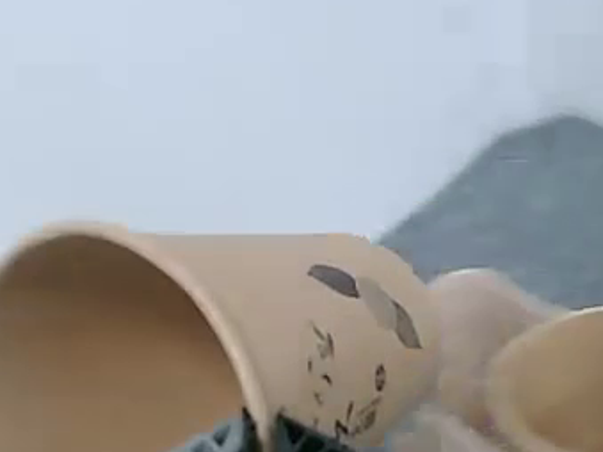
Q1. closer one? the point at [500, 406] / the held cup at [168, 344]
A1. the held cup at [168, 344]

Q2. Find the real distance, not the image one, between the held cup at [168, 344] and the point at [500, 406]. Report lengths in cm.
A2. 14.5 centimetres

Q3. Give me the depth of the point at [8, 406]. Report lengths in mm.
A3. 164 millimetres

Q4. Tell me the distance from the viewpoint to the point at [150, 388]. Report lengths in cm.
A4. 17.9 centimetres

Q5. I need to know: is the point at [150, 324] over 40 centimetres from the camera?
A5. no

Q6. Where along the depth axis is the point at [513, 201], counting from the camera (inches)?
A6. 25.2 inches

